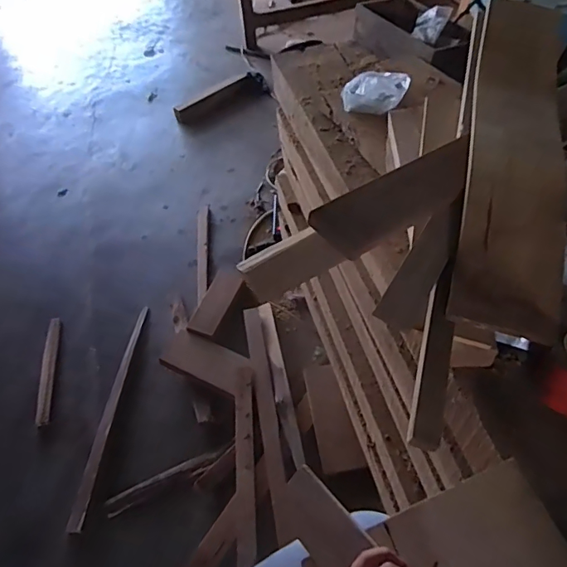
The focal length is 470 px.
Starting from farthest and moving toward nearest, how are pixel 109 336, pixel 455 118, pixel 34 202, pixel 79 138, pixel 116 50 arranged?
pixel 116 50 → pixel 79 138 → pixel 34 202 → pixel 109 336 → pixel 455 118

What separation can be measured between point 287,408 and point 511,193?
2.497 feet

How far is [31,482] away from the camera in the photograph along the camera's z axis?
1.049 meters

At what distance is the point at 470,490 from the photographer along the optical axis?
473 mm

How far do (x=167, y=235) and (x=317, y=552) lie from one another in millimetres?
1246

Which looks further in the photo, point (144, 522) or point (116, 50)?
point (116, 50)

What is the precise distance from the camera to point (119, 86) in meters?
2.126

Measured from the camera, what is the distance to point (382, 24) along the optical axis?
39.98 inches

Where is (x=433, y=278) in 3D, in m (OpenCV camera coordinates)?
(0.172, -0.006, 0.540)

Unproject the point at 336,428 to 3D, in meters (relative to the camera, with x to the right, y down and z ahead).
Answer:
(0.127, 0.346, 1.119)

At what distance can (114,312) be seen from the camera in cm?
139.3

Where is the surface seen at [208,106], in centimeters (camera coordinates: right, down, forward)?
(-31.5, -74.3, 197.6)

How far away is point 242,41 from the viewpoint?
2.229 meters

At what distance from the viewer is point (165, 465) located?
1097 millimetres

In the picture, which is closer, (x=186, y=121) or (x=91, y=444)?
(x=91, y=444)

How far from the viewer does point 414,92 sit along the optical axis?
83.2 centimetres

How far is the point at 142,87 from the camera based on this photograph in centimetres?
213.4

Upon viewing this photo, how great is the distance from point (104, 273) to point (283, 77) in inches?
32.84

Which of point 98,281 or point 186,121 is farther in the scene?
point 186,121

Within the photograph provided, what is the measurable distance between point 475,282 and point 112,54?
2.363 metres

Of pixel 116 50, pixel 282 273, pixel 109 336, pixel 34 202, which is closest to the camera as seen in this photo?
pixel 282 273

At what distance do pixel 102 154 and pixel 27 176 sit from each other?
287 mm

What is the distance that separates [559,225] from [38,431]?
117.8 cm
